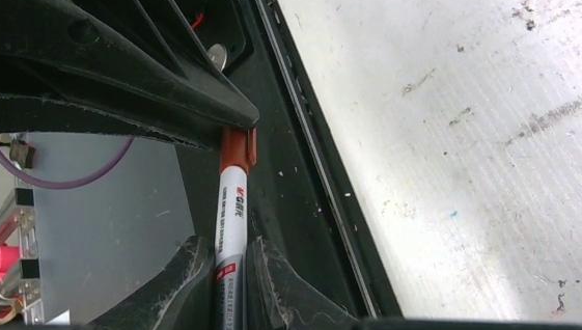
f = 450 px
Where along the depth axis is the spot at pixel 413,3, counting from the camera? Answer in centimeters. 29.3cm from the camera.
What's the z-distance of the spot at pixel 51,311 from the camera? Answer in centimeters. The camera is 59.0cm from the spot at pixel 51,311.
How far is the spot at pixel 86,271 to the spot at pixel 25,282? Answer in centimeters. roughly 17.6cm
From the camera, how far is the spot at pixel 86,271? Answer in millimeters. Looks like 533mm.
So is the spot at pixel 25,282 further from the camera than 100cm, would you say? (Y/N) N.
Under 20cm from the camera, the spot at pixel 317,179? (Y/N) N.
